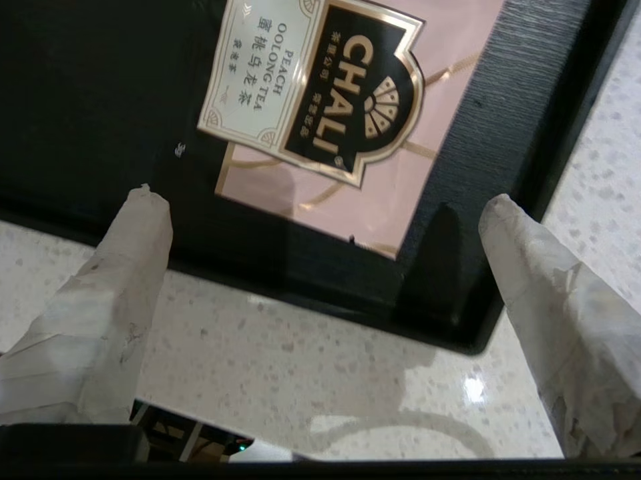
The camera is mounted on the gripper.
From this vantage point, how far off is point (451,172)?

14.5 cm

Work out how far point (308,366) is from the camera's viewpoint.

17.5 cm

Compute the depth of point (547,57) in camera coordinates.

13.4 cm

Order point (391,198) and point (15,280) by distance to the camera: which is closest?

point (391,198)

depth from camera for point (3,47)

14.1 cm

